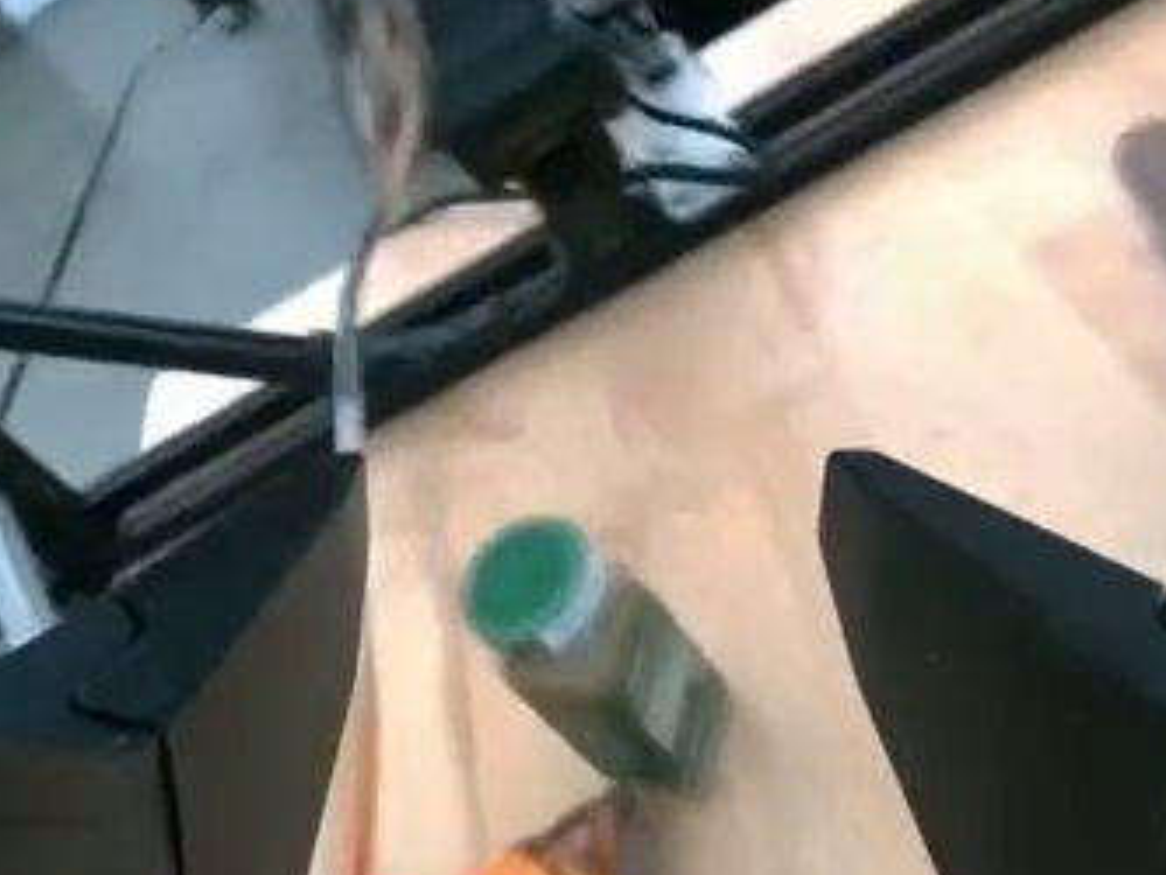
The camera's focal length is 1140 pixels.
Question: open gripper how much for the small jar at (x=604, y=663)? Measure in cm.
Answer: Probably around 5.1 centimetres.

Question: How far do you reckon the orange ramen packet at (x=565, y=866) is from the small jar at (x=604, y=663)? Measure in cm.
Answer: Straight line: 9.0 centimetres.

